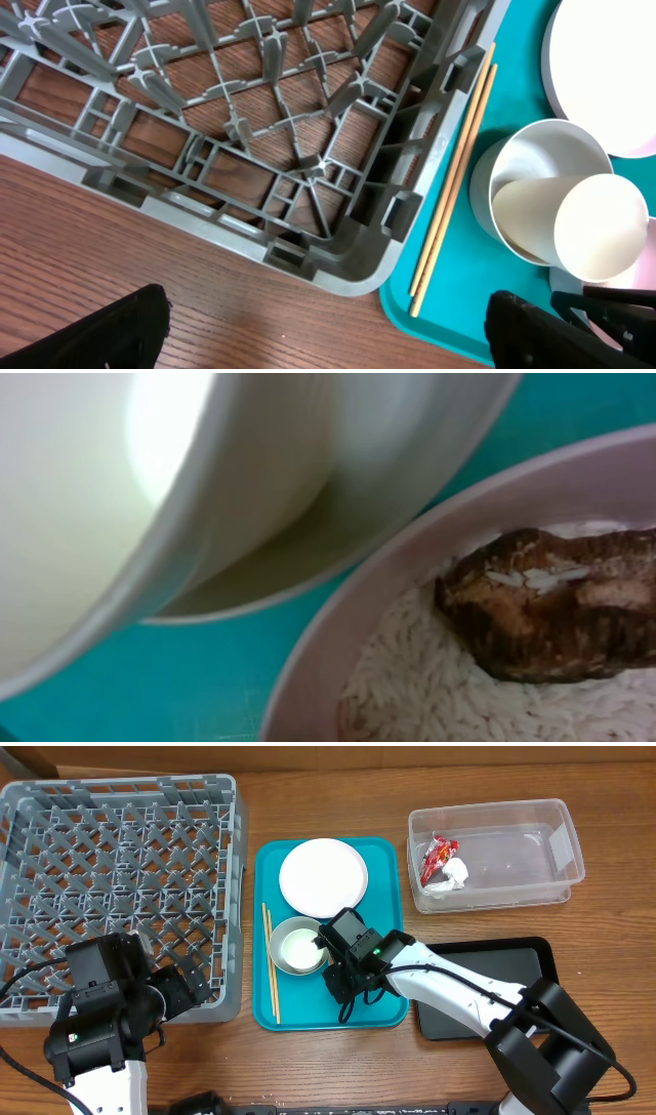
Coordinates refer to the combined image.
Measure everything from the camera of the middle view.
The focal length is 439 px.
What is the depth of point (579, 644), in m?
0.09
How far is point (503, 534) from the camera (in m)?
0.09
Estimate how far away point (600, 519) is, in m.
0.09
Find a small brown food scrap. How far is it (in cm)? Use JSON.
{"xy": [583, 604], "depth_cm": 8.5}
